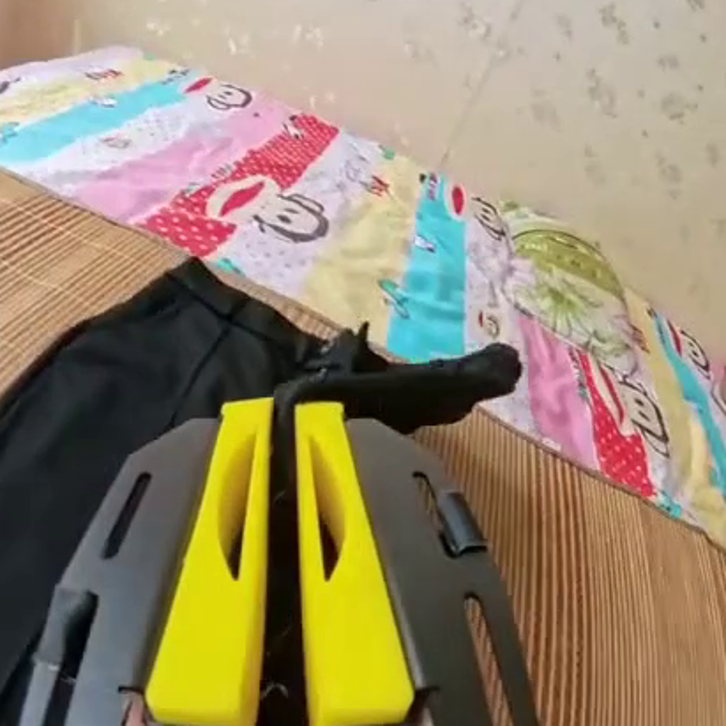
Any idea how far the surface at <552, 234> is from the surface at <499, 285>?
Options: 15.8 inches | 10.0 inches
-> 10.0 inches
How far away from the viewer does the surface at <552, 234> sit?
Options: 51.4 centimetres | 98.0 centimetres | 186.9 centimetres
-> 98.0 centimetres
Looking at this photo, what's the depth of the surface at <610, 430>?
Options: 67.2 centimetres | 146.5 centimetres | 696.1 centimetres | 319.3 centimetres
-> 67.2 centimetres
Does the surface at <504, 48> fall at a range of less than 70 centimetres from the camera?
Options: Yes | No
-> No
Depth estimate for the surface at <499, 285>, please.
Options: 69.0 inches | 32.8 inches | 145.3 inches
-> 32.8 inches
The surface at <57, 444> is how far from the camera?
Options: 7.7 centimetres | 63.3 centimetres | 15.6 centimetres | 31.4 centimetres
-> 31.4 centimetres
